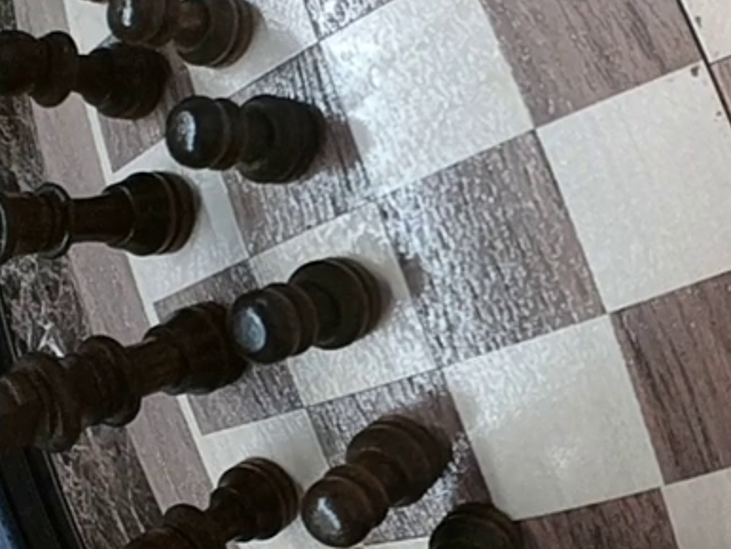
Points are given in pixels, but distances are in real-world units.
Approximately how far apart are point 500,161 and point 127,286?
0.09 meters

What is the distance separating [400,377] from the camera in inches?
4.44

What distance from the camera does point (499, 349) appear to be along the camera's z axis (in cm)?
10.4

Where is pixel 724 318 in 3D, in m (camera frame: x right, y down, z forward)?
(0.053, 0.007, 0.086)

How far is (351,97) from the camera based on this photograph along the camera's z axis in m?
0.11

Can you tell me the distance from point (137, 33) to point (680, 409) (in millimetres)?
107

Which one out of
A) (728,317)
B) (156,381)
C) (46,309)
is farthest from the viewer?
(46,309)

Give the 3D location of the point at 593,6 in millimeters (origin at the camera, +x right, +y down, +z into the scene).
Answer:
(34, -41, 89)

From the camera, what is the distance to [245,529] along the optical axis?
0.12 meters

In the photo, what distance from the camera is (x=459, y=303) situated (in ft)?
0.35

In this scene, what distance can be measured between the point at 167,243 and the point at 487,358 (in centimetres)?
6.7

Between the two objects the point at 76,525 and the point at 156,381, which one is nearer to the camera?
the point at 156,381

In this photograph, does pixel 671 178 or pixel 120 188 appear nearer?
pixel 671 178

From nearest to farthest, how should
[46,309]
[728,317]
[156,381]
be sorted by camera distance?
[728,317], [156,381], [46,309]

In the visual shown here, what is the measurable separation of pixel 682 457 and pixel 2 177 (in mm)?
216

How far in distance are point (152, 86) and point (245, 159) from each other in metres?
0.04

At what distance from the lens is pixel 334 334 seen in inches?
4.16

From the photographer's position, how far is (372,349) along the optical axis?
0.12 meters

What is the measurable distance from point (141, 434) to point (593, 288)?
109 millimetres

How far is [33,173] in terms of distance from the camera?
0.19 meters

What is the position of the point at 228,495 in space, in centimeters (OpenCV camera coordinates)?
(-2.7, 4.2, 11.9)

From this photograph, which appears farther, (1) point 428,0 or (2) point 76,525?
(2) point 76,525

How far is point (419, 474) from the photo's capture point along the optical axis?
0.345 feet
